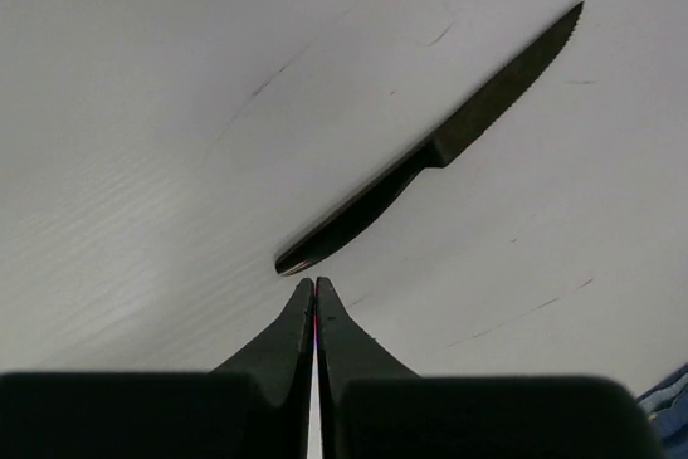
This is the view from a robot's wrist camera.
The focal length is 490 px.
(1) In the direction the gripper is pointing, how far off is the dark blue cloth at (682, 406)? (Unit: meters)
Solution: 0.028 m
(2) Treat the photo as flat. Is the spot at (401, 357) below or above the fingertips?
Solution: below
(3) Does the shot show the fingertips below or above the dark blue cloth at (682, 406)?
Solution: above
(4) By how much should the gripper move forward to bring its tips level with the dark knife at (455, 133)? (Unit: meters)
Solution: 0.124 m
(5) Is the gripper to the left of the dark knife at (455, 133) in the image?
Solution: yep
